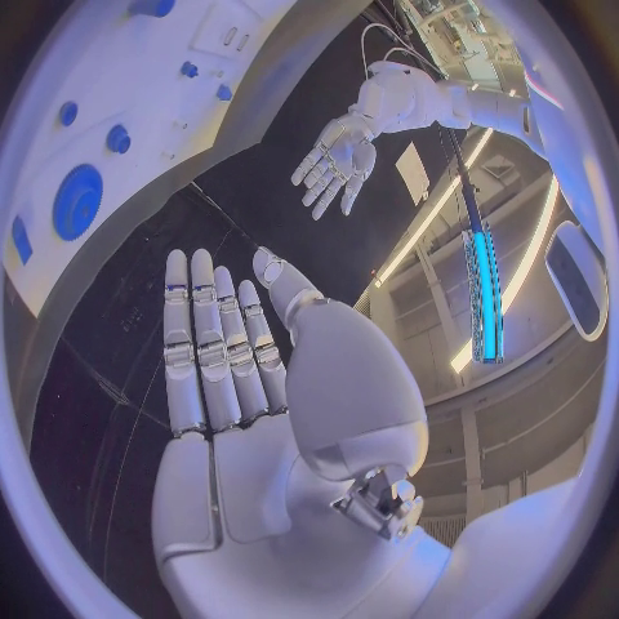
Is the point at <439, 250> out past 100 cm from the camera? yes
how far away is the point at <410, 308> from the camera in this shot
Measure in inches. 100.6 in or so.
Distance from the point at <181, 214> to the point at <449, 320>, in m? Straight line: 2.763 m.
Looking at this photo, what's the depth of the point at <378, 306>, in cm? Estimated at 221.9 cm.
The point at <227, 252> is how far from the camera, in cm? The camera is 80.3 cm from the point at <227, 252>.
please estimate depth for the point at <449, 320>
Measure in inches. 71.0 in or so.
